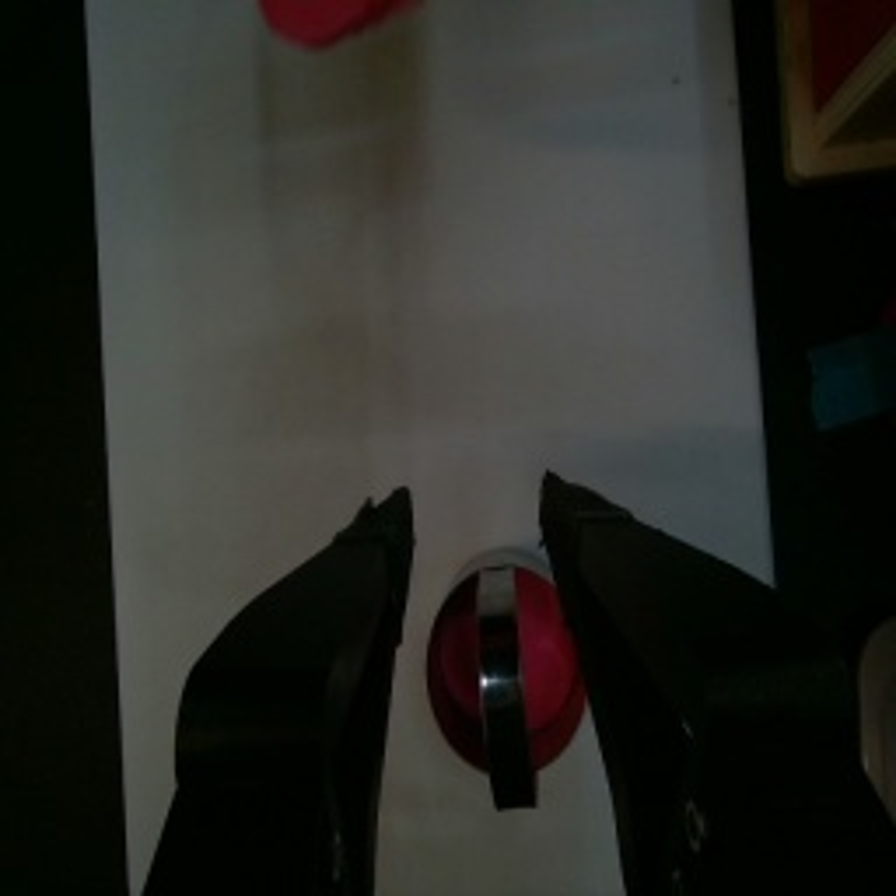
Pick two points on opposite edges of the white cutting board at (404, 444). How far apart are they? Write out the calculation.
True size ≈ 27.0 cm
Edges: (109, 459), (759, 428)
Size in the image = √((759 - 109)² + (459 - 428)²) = 651 px
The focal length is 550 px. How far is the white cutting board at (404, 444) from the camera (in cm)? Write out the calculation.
Distance from the camera = focal length × true size / size in the image = 550 × 27.0 / 651 = 22.8 cm
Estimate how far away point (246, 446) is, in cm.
23.2
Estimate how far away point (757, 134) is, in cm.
20.7
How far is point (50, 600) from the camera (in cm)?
24.4
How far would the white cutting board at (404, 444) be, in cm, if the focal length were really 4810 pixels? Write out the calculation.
Distance from the camera = focal length × true size / size in the image = 4810 × 27.0 / 651 = 199.5 cm
